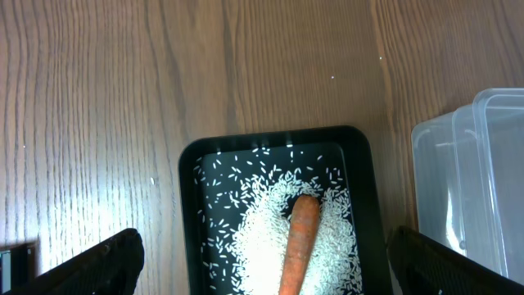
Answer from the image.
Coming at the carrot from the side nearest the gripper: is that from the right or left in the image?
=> left
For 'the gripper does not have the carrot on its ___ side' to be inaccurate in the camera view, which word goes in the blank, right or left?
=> right
